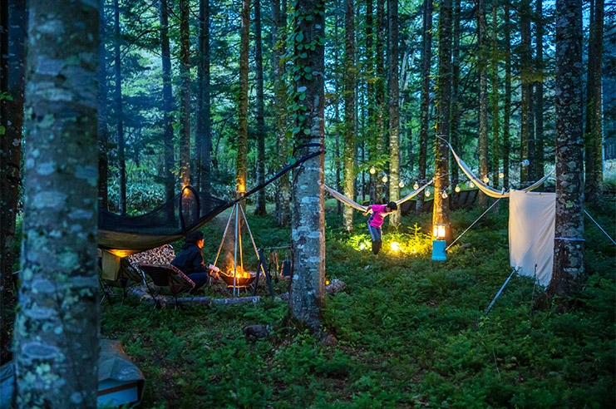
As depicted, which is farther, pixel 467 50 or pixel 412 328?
pixel 467 50

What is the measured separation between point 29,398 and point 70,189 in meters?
0.90

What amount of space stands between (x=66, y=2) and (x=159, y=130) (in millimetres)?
21714

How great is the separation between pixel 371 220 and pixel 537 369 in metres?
5.38

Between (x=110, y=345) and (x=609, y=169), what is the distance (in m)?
26.0

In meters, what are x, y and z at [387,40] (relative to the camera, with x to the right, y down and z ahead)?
(3.08, -6.33, 15.60)

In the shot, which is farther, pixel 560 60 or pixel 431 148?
pixel 431 148

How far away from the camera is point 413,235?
33.0 feet

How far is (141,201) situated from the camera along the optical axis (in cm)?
1698

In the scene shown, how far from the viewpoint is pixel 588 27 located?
11945mm

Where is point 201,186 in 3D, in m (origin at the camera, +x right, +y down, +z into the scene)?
(-3.46, -0.58, 13.16)

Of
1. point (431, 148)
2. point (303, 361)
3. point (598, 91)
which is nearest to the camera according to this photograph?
point (303, 361)

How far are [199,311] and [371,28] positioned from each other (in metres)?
9.37

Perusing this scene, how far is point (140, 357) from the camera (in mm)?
3908

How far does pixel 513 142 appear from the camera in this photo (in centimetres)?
1973

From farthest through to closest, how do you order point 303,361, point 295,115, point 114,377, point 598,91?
point 598,91 → point 295,115 → point 303,361 → point 114,377

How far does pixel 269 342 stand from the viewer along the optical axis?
4273 millimetres

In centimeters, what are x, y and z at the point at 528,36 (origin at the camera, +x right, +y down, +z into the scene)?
(668, -508, 1227)

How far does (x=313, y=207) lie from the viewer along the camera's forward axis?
441cm

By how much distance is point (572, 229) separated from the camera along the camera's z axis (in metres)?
4.81

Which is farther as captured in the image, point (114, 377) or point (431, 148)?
point (431, 148)

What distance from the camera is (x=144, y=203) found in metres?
17.0

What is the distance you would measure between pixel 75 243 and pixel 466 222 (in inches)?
408
